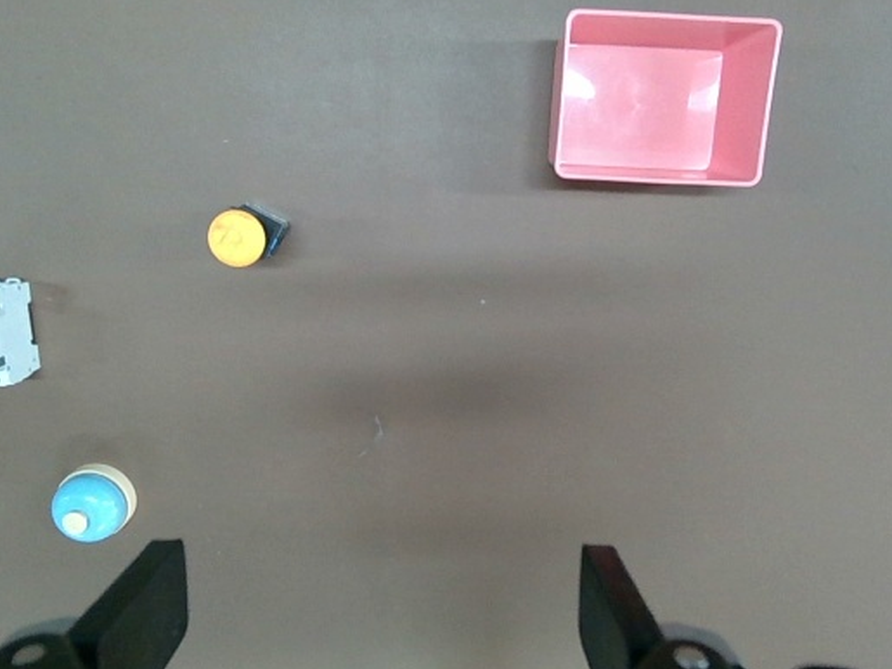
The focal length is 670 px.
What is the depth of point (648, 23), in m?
0.46
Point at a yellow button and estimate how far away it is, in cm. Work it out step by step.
Position in the image: (234, 236)
Edges: (208, 237), (265, 237)
Apparent span = 265 - 208 = 57 px
True span ≈ 3.9 cm
Depth = focal length × true span / apparent span = 670 × 3.9 / 57 = 45.8 cm
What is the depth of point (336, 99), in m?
0.51
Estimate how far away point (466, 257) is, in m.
0.54
